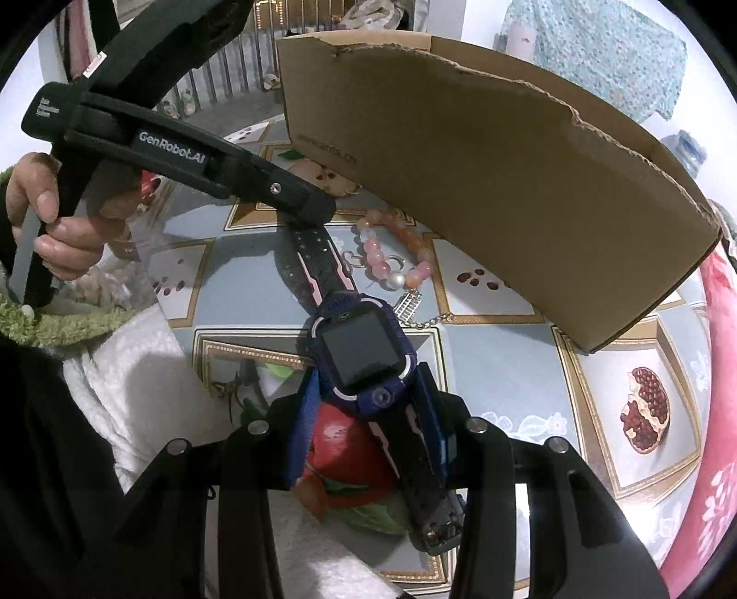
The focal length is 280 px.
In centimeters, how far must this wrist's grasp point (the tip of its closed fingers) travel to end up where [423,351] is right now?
3.1

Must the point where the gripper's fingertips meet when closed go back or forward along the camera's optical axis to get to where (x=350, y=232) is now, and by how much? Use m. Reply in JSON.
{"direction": "forward", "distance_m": 0.047}

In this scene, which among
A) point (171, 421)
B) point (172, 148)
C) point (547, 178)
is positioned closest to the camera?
point (172, 148)

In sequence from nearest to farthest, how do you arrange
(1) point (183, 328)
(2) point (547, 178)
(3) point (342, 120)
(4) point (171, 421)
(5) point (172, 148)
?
(5) point (172, 148), (2) point (547, 178), (4) point (171, 421), (1) point (183, 328), (3) point (342, 120)

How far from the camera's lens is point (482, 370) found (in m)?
0.13

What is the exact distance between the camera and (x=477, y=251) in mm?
159

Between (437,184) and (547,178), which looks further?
(437,184)

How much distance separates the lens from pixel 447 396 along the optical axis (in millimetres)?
93

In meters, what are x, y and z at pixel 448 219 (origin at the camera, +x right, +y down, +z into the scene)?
(0.051, -0.052, 0.161)

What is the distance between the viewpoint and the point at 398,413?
0.364ft

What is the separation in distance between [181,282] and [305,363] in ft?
0.34

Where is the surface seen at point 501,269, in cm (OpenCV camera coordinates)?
(8.1, -2.1, 15.2)

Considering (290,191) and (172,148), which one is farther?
(290,191)

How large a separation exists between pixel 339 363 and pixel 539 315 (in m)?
0.12

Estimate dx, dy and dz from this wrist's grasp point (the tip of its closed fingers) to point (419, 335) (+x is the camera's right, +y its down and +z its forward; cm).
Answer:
(2.6, -2.1, 0.9)

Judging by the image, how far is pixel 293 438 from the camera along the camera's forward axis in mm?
74

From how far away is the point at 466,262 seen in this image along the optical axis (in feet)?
0.54

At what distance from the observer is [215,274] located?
0.517 feet

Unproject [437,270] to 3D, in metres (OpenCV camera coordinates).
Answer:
(0.043, -0.020, 0.161)

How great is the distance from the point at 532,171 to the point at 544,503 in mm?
125

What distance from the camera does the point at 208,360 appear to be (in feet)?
0.43

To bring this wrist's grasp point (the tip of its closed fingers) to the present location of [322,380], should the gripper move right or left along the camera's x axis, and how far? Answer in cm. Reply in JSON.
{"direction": "left", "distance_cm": 1.9}

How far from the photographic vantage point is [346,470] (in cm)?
10.5

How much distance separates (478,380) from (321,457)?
81mm

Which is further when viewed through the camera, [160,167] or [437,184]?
[437,184]

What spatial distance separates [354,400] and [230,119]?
2049 mm

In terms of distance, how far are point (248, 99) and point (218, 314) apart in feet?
7.77
